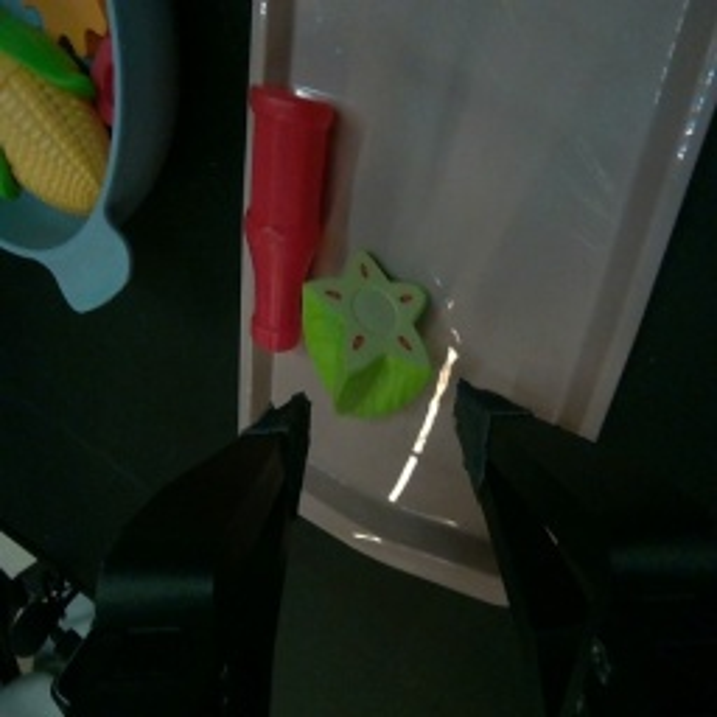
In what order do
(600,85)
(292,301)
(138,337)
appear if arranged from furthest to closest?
(138,337)
(292,301)
(600,85)

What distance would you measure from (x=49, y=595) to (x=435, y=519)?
283 millimetres

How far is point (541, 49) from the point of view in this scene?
140mm

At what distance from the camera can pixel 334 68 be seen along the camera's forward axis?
0.162 metres

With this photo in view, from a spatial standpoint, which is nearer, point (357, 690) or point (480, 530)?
point (480, 530)

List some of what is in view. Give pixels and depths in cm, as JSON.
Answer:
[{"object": "pink tray", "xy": [558, 253], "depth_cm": 15.3}, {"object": "starfruit", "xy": [373, 331], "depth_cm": 15.8}]

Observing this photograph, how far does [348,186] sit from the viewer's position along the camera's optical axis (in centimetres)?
17.2

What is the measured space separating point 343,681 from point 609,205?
0.232 metres

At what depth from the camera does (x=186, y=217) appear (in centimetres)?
19.7

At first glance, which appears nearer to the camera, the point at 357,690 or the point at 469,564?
the point at 469,564

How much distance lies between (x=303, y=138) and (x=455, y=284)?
0.068 m

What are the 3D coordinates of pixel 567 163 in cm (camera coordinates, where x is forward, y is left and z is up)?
(14.5, -6.9, 4.8)

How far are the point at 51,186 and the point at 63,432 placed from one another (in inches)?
5.68

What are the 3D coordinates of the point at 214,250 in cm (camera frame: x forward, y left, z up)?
(19.7, 6.6, 3.6)

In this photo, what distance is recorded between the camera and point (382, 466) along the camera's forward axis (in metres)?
0.202

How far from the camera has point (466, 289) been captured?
0.167m

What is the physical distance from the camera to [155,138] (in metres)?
0.157

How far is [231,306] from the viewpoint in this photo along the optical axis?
0.663ft
